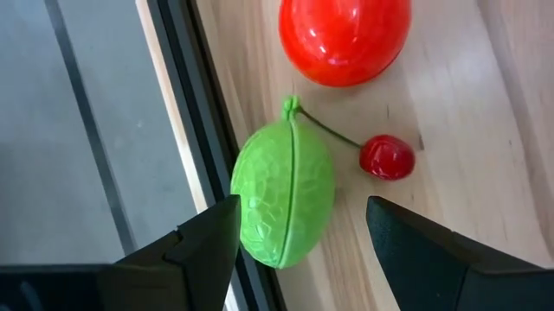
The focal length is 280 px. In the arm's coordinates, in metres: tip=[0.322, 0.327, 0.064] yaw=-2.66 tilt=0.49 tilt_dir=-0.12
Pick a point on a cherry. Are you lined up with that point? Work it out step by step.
Cherry: at (387, 157)
Spot straight below the gripper: (311, 203)
Error right in the picture ≈ 0.028 m
Error up in the picture ≈ 0.018 m
Picture right, in the arm's axes = (cos(yaw), sin(yaw)) = (cos(-2.66), sin(-2.66)) = (-0.886, -0.463)
Picture up, in the arm's axes = (-sin(yaw), cos(yaw)) = (0.463, -0.886)
Move = error right × picture right + error up × picture up = 0.028 × (-0.886, -0.463) + 0.018 × (0.463, -0.886) = (-0.016, -0.029) m
New position = tip + move = (0.322, 0.327) + (-0.016, -0.029) = (0.306, 0.298) m
Length of the move = √((-0.016)² + (-0.029)²) = 0.033 m
Lined up (within 0.02 m)? 0.033 ≥ 0.02, so no
